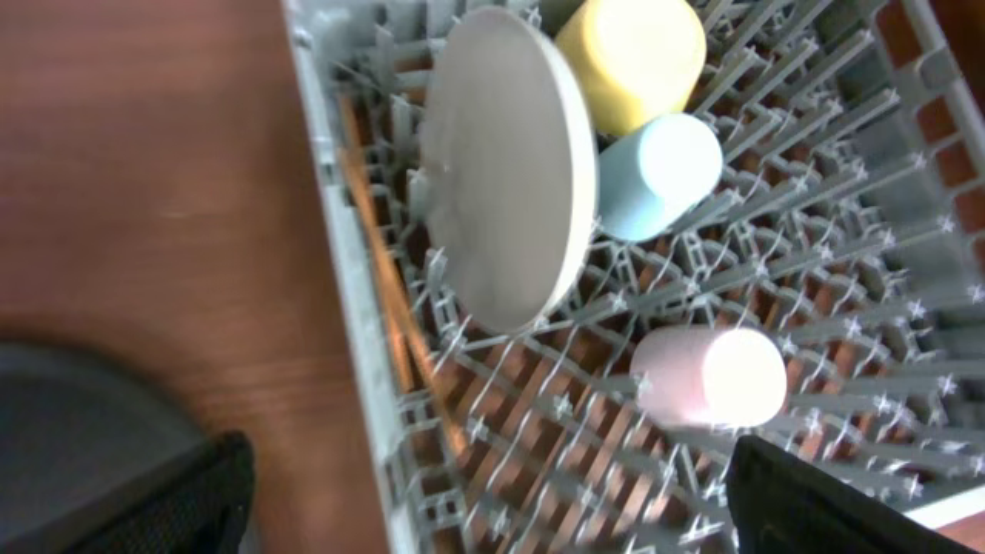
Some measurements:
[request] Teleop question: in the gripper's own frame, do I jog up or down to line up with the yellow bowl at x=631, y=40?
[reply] Move up.
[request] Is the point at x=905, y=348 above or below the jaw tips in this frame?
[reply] The point at x=905, y=348 appears above the jaw tips in the frame.
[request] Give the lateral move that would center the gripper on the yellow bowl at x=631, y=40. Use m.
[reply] Just about 0.102 m right.
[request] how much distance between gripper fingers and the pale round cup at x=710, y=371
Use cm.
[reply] approx 24.9 cm
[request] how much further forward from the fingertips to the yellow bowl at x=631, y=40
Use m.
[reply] 0.329 m ahead.
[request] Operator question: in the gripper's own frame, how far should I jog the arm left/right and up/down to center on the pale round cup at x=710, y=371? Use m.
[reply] You'd move 0.134 m right and 0.108 m down.
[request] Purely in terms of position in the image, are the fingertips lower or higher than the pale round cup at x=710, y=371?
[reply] In the image, the fingertips appear lower than the pale round cup at x=710, y=371.
